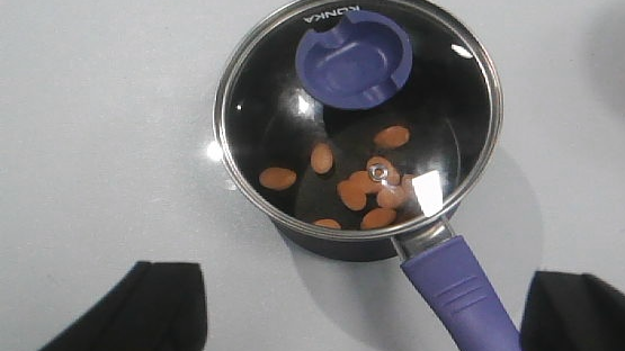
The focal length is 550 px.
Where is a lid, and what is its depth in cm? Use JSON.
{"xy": [358, 97], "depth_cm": 27.9}
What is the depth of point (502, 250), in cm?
38.0
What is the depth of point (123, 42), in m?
0.462
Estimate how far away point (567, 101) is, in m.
0.422
